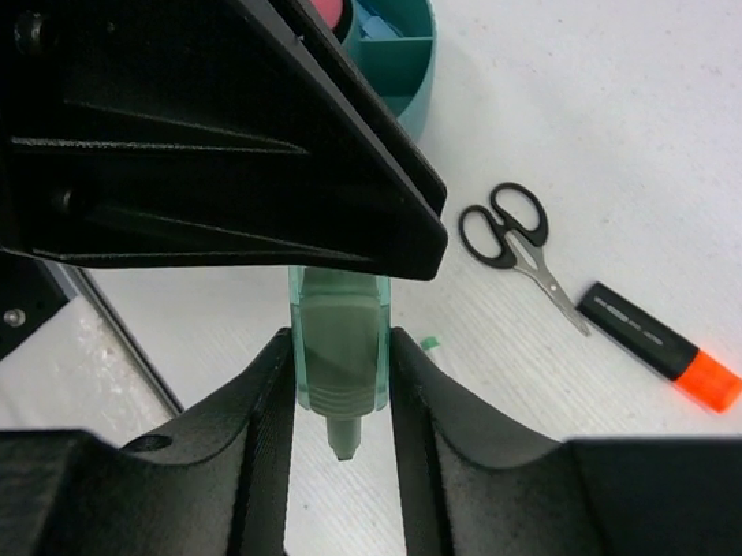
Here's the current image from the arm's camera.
How much jaw opening does the orange-capped highlighter near 697,373 require (inches)?
1.0 inches
Quick one: depth of the orange-capped highlighter near 697,373 (inches)?
12.9 inches
